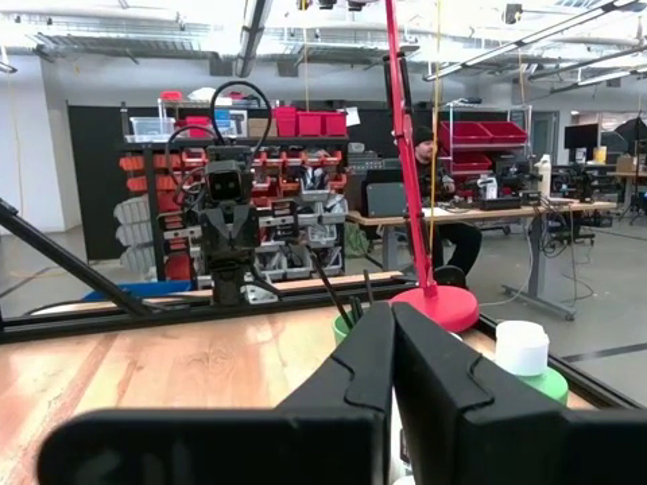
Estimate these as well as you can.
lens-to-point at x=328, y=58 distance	4.75 meters.
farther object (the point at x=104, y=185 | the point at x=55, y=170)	The point at x=55, y=170.
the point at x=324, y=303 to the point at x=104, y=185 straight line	3.27 meters.
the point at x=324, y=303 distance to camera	0.77 meters.
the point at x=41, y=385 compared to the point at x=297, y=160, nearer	The point at x=41, y=385.
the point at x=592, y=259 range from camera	3.88 meters.
